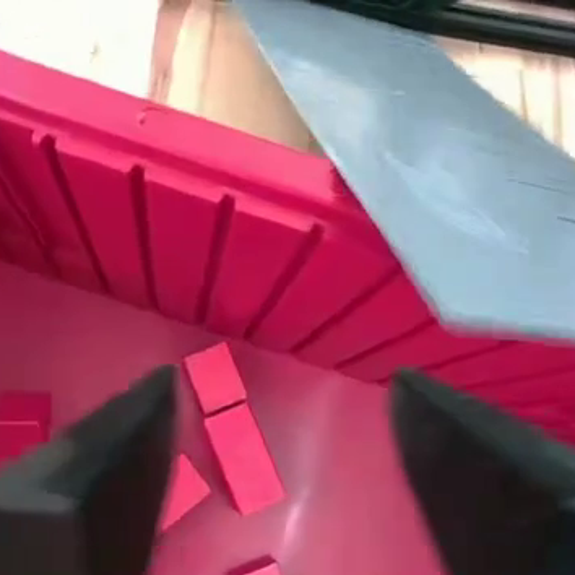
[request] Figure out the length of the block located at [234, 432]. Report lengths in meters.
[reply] I'd guess 0.062 m.
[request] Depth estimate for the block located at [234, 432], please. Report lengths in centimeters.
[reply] That's 32.1 cm.
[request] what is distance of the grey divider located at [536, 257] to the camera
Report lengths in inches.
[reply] The camera is 6.3 in from the grey divider located at [536, 257].
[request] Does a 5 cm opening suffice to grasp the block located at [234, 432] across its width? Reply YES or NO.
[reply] YES
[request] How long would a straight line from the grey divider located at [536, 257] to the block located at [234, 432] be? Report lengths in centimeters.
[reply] Around 20.8 cm, point to point.
